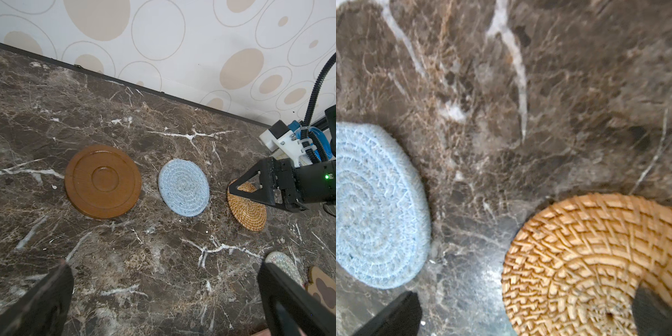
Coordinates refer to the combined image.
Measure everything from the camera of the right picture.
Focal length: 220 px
Up-down offset from the TCP line to the orange rattan coaster @ column 623, row 270, per the wrist camera? [centimetres] Round it. Answer in JSON. Positive means down.
Answer: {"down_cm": -1}
lateral delta fingertips to the orange rattan coaster @ column 623, row 270
[centimetres] Round it. Answer in JSON. Positive means left.
Answer: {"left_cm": -4}
How much distance separates the camera from the orange rattan coaster @ column 623, row 270? [centimetres] Round it. Answer in JSON.
Answer: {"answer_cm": 10}
